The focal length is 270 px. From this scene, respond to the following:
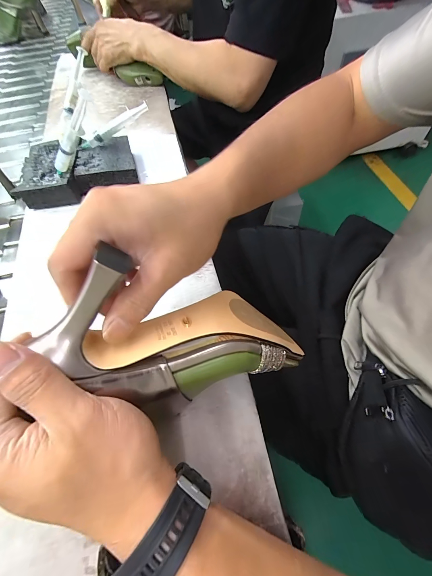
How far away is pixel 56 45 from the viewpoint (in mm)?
950

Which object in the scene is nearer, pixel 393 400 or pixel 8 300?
pixel 393 400

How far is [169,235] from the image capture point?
0.554 ft

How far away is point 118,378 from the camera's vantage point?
0.172 metres

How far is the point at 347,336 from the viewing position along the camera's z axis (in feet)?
1.137

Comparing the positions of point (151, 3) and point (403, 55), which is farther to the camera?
point (151, 3)

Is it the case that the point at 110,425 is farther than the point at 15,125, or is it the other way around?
the point at 15,125

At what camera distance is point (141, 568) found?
0.131 metres

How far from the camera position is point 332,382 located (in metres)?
0.346

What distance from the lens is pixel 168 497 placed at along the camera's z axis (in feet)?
0.484

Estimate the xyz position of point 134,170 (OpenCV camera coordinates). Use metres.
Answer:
(-0.121, -0.175, 0.395)

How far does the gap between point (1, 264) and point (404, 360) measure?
0.564m

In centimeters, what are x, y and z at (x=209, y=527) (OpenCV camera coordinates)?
(-0.4, 13.5, 15.0)

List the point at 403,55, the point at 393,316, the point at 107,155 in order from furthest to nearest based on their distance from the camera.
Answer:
1. the point at 107,155
2. the point at 393,316
3. the point at 403,55

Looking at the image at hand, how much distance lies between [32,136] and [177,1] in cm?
52.4

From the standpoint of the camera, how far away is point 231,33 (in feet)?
1.514

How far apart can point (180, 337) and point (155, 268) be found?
2.02 inches

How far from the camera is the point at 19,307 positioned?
0.412m

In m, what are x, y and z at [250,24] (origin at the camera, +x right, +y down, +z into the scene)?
(0.059, -0.448, 0.451)

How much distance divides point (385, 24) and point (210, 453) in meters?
1.575

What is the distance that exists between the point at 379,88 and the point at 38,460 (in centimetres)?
38.6

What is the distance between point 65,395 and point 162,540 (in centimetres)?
8.8

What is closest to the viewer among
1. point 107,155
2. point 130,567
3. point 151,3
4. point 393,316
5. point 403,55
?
point 130,567
